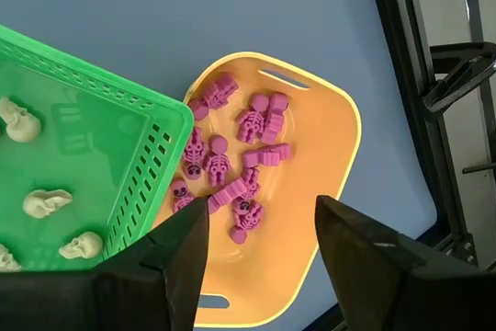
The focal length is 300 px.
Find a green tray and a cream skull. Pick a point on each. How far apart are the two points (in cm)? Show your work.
Green tray: pixel (102, 154), depth ~ 18.5 cm
Cream skull: pixel (84, 247), depth ~ 18.3 cm
Difference in the image plane ~ 5.8 cm
Depth difference = 18.5 - 18.3 = 0.2 cm
Total distance = sqrt(difference in the image plane**2 + depth difference**2) = sqrt(5.8**2 + 0.2**2) = 5.8 cm
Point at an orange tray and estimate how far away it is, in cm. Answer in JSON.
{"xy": [255, 269], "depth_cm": 22.2}
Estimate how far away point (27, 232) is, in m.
0.18
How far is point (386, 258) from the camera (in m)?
0.07
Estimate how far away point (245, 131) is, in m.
0.20
